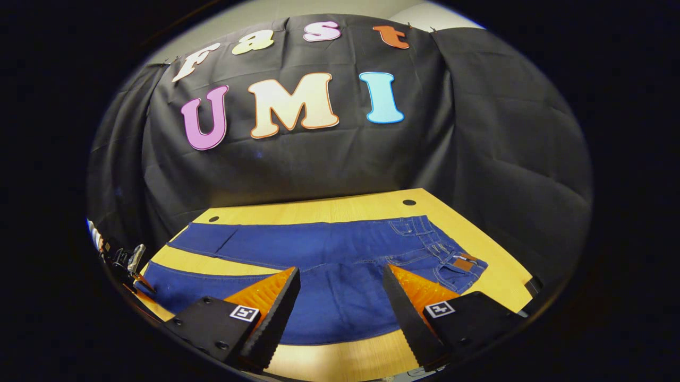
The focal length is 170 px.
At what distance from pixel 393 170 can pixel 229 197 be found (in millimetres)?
730

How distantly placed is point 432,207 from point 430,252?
26.8cm

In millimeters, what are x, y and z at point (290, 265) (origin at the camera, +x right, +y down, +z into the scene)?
(-114, 183, 346)

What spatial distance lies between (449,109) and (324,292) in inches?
36.55

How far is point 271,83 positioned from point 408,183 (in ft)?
2.510

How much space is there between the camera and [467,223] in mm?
412

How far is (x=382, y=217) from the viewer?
0.527m

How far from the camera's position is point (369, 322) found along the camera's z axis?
0.197 meters

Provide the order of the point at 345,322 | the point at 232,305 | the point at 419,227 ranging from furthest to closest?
1. the point at 419,227
2. the point at 345,322
3. the point at 232,305

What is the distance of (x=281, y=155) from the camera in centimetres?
60.2

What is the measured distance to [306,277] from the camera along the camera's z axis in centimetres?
30.6

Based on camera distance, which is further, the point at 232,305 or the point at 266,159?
the point at 266,159

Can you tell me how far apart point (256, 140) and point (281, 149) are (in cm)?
10.8

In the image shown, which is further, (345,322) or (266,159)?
(266,159)

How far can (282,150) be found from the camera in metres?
0.596

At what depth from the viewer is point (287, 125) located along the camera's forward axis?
1.836 feet

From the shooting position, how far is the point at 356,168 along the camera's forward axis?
2.180 feet

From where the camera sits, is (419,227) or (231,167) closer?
(419,227)

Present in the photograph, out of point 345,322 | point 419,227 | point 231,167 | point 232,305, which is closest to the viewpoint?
point 232,305

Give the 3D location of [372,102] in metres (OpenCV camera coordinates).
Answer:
(0.126, -0.416, 0.570)

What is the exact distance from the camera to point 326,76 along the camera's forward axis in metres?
0.507

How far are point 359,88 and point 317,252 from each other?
0.667 meters

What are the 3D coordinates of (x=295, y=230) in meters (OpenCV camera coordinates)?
(-0.137, 0.121, 0.489)
